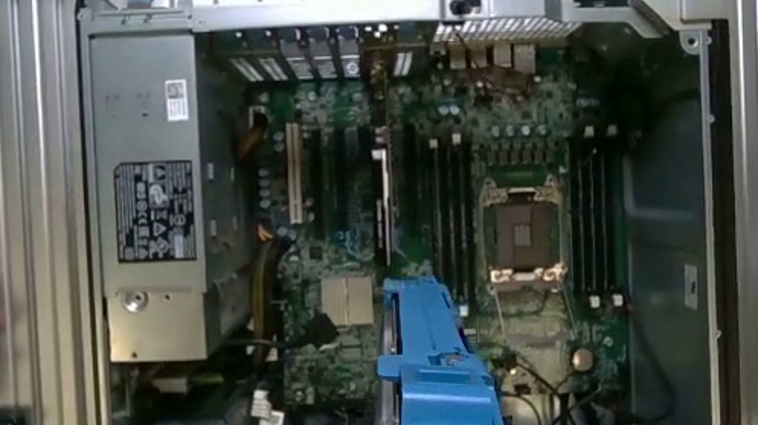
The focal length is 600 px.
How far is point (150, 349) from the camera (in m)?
0.385
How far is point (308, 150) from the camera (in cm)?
52.6
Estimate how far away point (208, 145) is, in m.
0.402
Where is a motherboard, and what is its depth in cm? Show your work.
Location: (472, 171)
Edges: (259, 234), (620, 218)
Size in pixels = √((620 - 259)² + (234 - 218)²) = 361 px
True size ≈ 31.6 cm
Distance from the camera = focal length × true size / size in pixels = 600 × 31.6 / 361 = 52.5 cm
